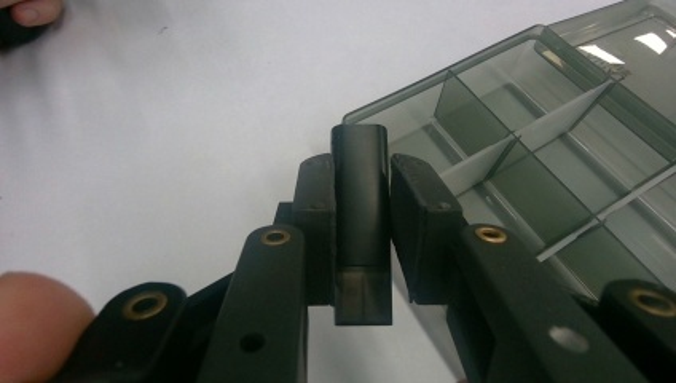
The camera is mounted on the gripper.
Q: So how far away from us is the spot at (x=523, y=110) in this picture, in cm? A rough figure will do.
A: 21 cm.
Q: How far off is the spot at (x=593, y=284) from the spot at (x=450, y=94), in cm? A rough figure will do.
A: 11 cm.
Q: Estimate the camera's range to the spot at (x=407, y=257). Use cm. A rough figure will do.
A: 9 cm.
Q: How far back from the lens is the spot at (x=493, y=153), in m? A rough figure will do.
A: 0.16 m.
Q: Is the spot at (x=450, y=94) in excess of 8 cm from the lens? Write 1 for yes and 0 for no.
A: 1
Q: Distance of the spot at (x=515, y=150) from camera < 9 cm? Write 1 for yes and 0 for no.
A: 0
